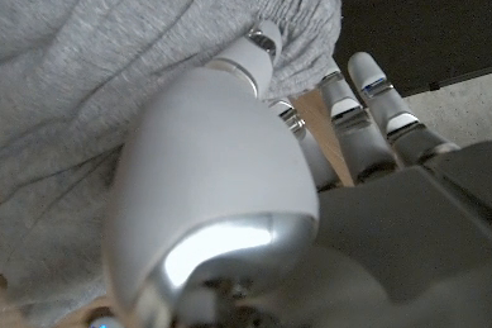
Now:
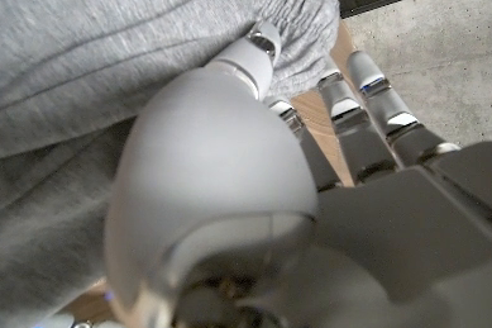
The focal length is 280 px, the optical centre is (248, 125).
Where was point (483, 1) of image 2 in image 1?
[468, 102]
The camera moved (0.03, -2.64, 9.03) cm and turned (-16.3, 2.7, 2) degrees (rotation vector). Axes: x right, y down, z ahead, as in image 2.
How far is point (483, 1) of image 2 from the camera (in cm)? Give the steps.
Same point in image 1: (468, 102)
Lens distortion: small, but non-square pixels can throw off triangulation
Estimated depth: about 77.3 cm
